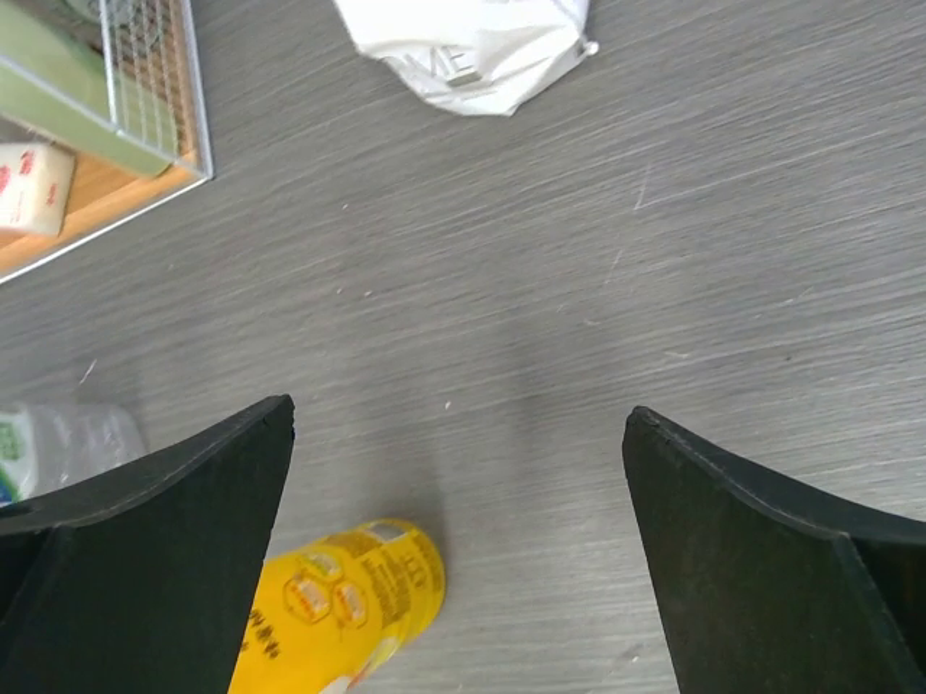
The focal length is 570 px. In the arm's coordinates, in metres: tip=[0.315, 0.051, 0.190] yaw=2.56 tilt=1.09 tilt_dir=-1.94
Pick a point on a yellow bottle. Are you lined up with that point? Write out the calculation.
Yellow bottle: pixel (342, 600)
Going straight down, the gripper lands at: (578, 431)
Error right in the image ~ -0.082 m
Error up in the image ~ -0.073 m
Image right, in the arm's axes = (cos(yaw), sin(yaw)) = (cos(2.56), sin(2.56)) = (-0.836, 0.549)
Image up, in the arm's axes = (-sin(yaw), cos(yaw)) = (-0.549, -0.836)
Move = error right * image right + error up * image up = -0.082 * (-0.836, 0.549) + (-0.073) * (-0.549, -0.836) = (0.109, 0.016) m
Goal = tip + move = (0.315, 0.051) + (0.109, 0.016) = (0.424, 0.067) m
Length of the move = sqrt(0.109**2 + 0.016**2) = 0.110 m
Lined up (within 0.02 m)? 0.110 >= 0.02, so no
